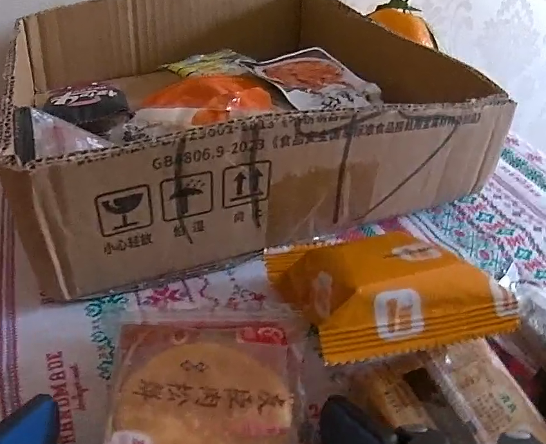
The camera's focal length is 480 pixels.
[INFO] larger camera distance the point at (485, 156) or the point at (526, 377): the point at (485, 156)
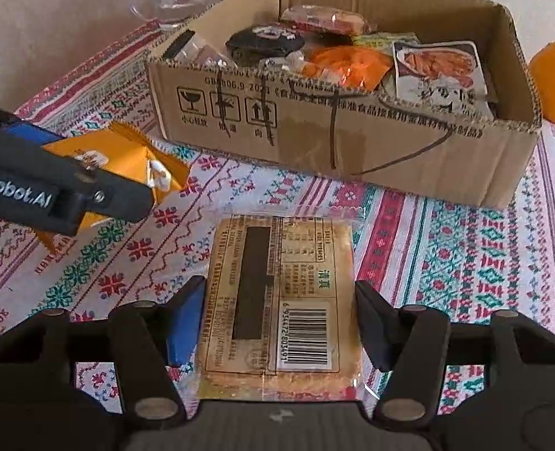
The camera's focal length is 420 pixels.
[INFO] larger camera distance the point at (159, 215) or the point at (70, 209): the point at (159, 215)
